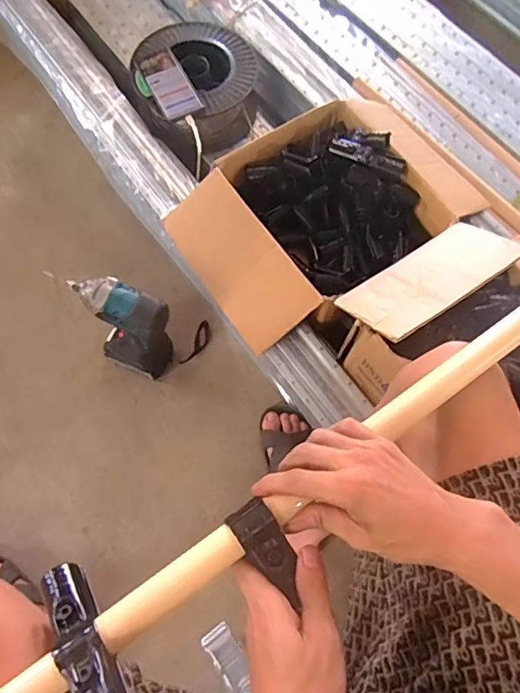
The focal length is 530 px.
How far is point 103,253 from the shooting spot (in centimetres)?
105.9

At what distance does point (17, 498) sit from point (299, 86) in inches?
36.35

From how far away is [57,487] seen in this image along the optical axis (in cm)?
90.7

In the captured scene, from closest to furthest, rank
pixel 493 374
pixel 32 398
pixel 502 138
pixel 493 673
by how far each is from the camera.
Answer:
1. pixel 493 673
2. pixel 493 374
3. pixel 32 398
4. pixel 502 138

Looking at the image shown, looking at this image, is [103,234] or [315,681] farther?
[103,234]

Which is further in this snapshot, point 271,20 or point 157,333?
point 271,20

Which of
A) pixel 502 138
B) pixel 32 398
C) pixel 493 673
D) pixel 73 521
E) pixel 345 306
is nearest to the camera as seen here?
pixel 493 673

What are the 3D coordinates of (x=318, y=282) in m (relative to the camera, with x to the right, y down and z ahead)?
(0.099, -0.110, 0.902)

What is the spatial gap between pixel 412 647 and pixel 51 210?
103.1cm

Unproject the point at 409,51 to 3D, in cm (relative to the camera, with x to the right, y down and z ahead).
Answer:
(33.3, -65.8, 117.8)

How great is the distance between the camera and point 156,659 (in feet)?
2.69

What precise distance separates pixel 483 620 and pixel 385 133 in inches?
30.20

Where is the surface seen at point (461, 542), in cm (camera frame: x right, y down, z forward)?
(13.6, 13.2, 35.6)

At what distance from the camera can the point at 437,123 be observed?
109.4 cm

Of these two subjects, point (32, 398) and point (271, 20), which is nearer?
point (32, 398)

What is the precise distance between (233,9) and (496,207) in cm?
67.2

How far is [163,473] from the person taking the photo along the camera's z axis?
922mm

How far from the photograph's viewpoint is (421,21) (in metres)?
1.20

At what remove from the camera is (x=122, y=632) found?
37.1 cm

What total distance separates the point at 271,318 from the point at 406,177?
0.35 metres

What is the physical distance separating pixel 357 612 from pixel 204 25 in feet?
3.55

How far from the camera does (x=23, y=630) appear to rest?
0.40 metres

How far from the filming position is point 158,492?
2.974 feet
